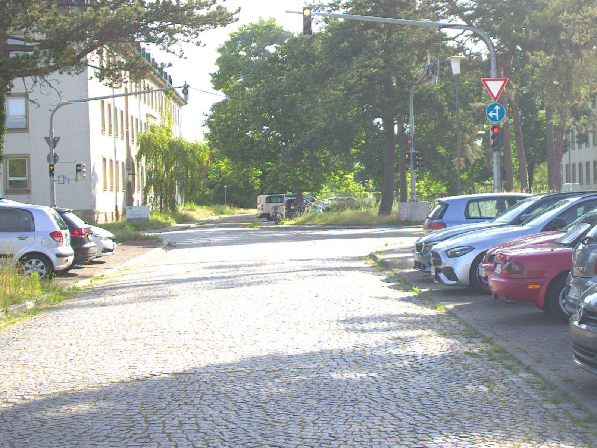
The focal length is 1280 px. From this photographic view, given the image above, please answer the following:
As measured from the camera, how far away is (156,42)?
4125 centimetres

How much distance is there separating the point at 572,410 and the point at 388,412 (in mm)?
1406

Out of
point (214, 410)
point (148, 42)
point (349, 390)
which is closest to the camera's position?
point (214, 410)

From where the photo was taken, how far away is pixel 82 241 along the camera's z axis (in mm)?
24811

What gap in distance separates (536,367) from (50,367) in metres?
4.44

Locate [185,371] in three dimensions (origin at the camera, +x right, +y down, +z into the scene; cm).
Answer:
(-98, 127, 1112)

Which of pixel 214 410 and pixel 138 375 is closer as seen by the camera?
pixel 214 410

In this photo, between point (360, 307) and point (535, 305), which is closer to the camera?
point (535, 305)

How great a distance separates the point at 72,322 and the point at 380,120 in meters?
48.9

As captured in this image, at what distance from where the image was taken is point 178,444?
7.78m

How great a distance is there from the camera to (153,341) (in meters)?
13.4

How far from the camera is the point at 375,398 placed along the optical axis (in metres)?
9.57

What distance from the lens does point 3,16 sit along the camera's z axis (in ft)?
134

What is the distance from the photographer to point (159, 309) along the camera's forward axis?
683 inches

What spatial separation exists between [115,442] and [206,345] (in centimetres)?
507

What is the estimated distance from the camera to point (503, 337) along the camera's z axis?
45.1ft

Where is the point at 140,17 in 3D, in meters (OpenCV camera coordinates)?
(-4.97, -6.45, 40.23)

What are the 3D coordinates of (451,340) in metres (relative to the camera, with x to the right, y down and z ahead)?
(1.62, 1.23, 13.53)

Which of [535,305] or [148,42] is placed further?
[148,42]

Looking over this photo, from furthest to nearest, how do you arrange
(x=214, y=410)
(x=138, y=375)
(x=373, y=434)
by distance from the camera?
1. (x=138, y=375)
2. (x=214, y=410)
3. (x=373, y=434)

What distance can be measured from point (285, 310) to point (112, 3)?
101 ft

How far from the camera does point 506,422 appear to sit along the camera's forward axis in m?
8.60

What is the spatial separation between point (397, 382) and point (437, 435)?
7.34 feet
